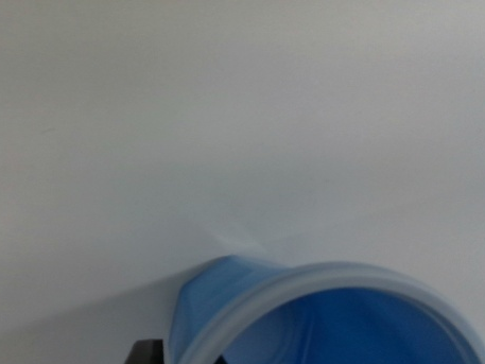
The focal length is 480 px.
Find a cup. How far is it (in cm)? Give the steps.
Location: (322, 329)
Edge pixels: (173, 319), (462, 319)
Size in pixels = 462 − 173 = 289 px
Physical size ≈ 9.9 cm
Depth = focal length × physical size / size in pixels = 480 × 9.9 / 289 = 16.4 cm
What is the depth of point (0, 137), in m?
0.138
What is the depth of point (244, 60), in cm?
14.3
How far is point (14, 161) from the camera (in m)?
0.140
